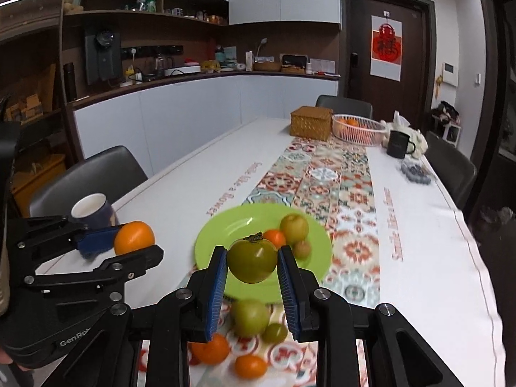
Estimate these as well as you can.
Quick one: is the green fruit at (252, 257) under 16mm wide?
no
depth from camera for the smaller orange at (212, 353)
(Unit: mm) Number only.
185
closest to cam between the green fruit at (252, 257) and the wicker box at (309, 121)?
green fruit
How far back from the lens is the plate at (235, 223) in mm? Number only.
401
In the actual world, the wicker box at (309, 121) is how far from the smaller orange at (212, 353) in mm? Number only.
828
